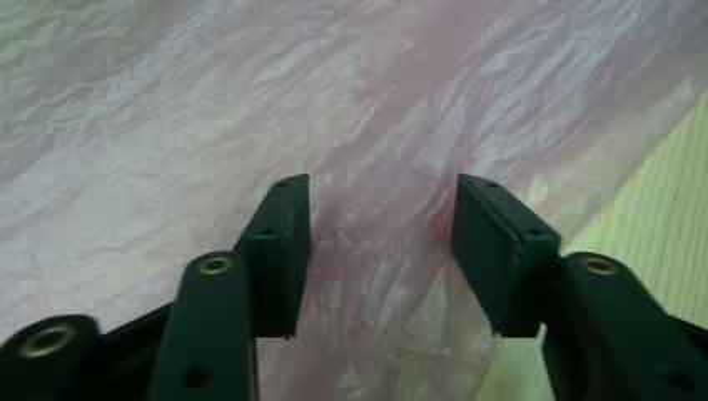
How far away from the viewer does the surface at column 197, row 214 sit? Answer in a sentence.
The depth is 5.2 in.
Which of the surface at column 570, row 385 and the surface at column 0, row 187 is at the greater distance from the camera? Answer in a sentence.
The surface at column 0, row 187, it's more distant.
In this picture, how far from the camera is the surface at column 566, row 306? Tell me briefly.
About 2.6 in.
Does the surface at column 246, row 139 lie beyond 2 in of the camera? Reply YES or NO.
YES
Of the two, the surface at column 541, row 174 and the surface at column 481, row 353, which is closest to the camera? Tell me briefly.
Closer: the surface at column 481, row 353
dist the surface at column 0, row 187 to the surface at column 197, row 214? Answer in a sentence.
I get 2.9 in.
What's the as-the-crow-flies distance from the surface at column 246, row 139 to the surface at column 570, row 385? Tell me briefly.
Straight line: 5.0 in.
